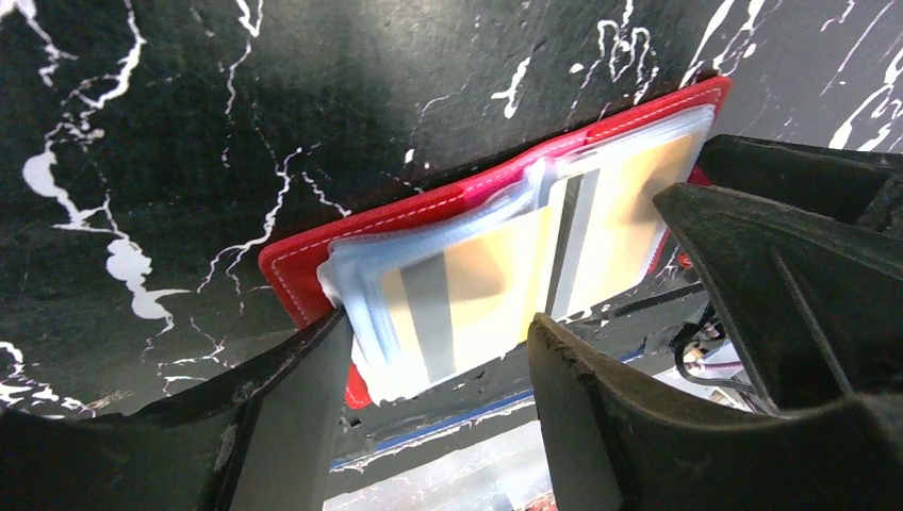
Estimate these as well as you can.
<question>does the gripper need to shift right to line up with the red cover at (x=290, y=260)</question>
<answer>no</answer>
